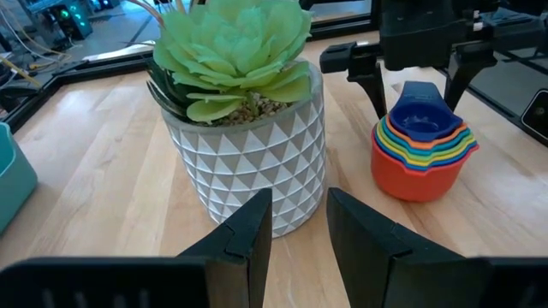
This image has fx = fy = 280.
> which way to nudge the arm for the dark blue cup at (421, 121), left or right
Right
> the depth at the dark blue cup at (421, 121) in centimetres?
About 24 cm
